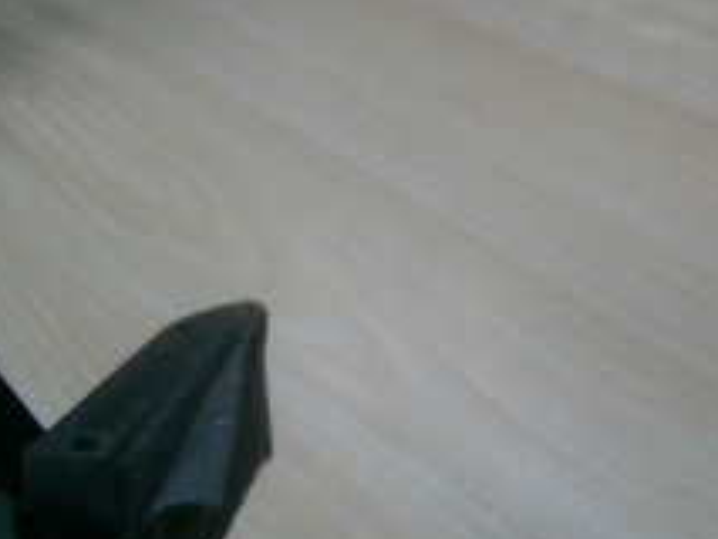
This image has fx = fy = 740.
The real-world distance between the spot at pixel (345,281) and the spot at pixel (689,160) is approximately 10.5cm.
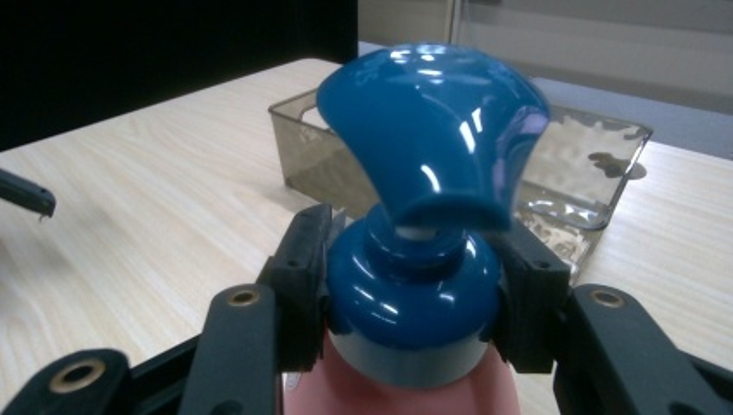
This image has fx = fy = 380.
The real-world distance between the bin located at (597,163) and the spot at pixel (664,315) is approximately 13.1cm.
